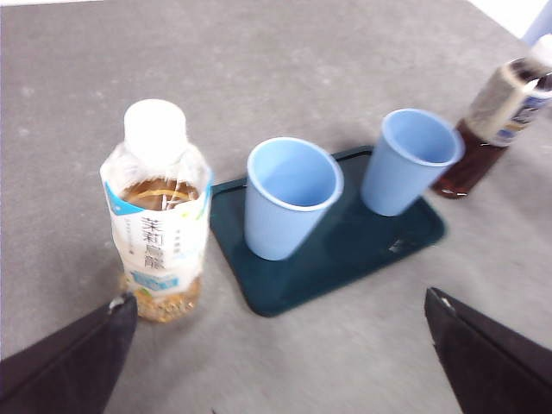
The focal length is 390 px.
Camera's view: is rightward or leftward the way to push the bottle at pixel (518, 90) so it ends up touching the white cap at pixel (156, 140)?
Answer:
leftward
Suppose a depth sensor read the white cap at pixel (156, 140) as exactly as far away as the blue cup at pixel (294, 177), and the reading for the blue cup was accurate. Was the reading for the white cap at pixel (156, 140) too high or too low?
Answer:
too high
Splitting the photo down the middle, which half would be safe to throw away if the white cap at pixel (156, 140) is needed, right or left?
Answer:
right
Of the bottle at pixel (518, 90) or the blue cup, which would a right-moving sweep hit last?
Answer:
the bottle
